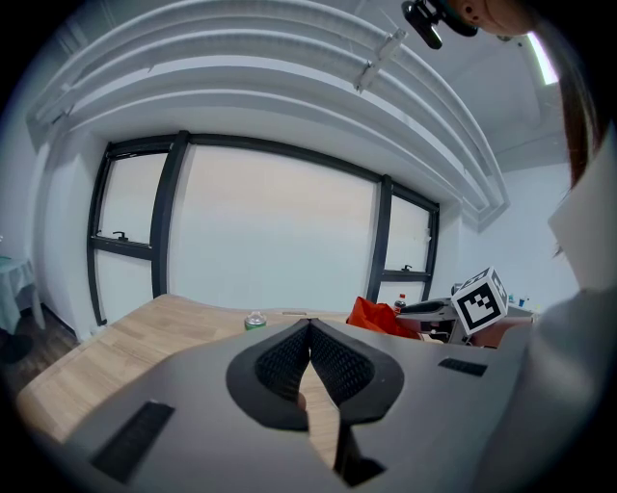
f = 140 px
- Tell me the distance from the camera to the surface at <407, 213>.
- ~129.7 cm
- The surface at <430, 253> and the surface at <407, 213>: distance?
- ~61.5 cm
- What distance separates the surface at <172, 269> from the surface at <310, 152>?
- ~133.1 cm
- What distance separates the surface at <350, 136> from the camera?
- ~74.8 cm
- Distance from camera to the surface at <430, 253>: does it exceed 80 cm? Write 1 for yes and 0 for no.
- 1
- Find the distance between the surface at <310, 152> and the camera.
- ~96.9 cm
